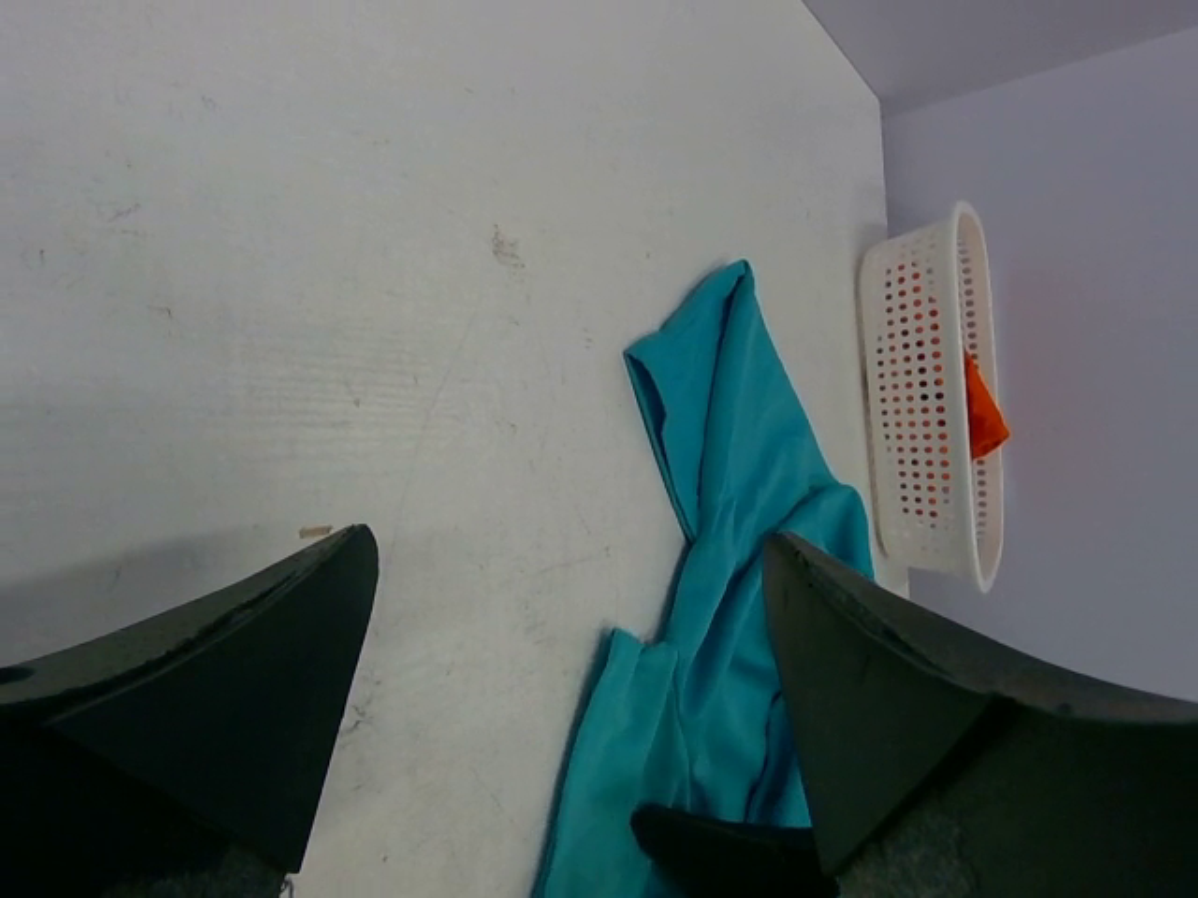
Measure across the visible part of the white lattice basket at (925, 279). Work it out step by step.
True size ≈ 30.0 cm
Edges: (920, 230), (944, 571)
Apparent size = √((944 - 920)² + (571 - 230)²) = 342 px
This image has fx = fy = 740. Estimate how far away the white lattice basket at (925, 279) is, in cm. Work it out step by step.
Distance = focal length · true size / apparent size = 740 · 30.0 / 342 = 64.9 cm
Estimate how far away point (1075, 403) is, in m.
0.753
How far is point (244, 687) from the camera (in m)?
0.094
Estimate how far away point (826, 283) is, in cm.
59.3
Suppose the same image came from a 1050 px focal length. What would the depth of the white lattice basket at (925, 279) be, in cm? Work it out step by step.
Distance = focal length · true size / apparent size = 1050 · 30.0 / 342 = 92.1 cm
